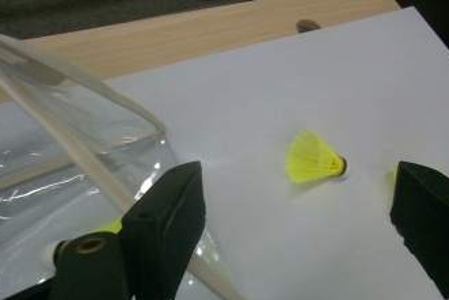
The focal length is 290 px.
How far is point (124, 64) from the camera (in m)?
0.389
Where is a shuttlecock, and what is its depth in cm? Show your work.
Pixel: (314, 162)
Edges: (310, 130), (318, 178)
Size in pixels = sqrt((318 - 310)^2 + (178 - 130)^2) = 49 px
Actual size ≈ 5.8 cm
Depth = focal length * actual size / size in pixels = 290 * 5.8 / 49 = 34.3 cm
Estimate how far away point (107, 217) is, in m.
0.296
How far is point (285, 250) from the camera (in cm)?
33.2
